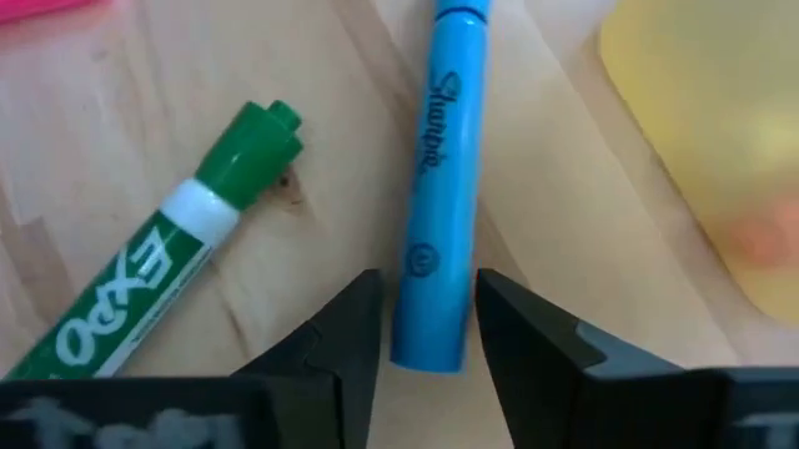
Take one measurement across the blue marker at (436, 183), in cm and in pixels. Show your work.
Actual size ≈ 1.6 cm
Edges: (414, 181), (477, 188)
Size in the image = sqrt((477 - 414)^2 + (188 - 181)^2) = 63 px
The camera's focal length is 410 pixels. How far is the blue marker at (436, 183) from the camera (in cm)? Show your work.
Depth = focal length * actual size / size in the image = 410 * 1.6 / 63 = 10.4 cm
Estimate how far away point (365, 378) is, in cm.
8.0
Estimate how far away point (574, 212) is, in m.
0.116
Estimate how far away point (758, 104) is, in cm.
8.8
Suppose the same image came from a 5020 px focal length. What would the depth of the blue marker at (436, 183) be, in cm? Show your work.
Depth = focal length * actual size / size in the image = 5020 * 1.6 / 63 = 127.5 cm
